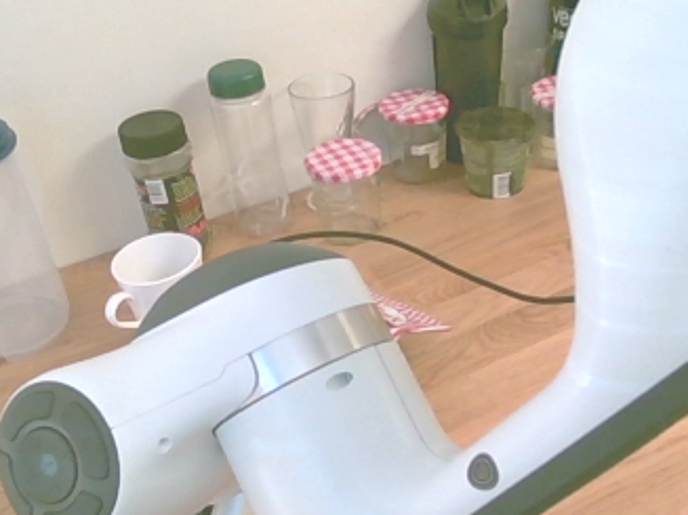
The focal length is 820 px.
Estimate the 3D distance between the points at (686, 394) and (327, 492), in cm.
15.6
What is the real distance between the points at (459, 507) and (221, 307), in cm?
13.3
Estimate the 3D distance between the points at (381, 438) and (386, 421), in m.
0.008
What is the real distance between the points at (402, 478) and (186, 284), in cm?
13.5
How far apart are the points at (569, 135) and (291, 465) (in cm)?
18.5
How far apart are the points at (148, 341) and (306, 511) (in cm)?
10.1
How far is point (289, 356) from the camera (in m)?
0.351
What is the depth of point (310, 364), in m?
0.350
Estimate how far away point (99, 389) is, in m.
0.334
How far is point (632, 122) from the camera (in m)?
0.234
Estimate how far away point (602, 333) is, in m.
0.265
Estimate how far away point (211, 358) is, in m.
0.348
